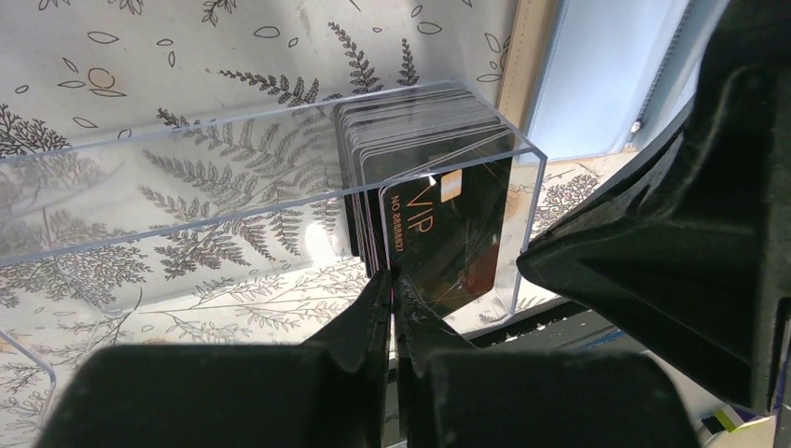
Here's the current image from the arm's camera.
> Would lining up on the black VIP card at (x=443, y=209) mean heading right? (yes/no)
yes
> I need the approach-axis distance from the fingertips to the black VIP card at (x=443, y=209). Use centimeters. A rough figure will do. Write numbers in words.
one centimetre
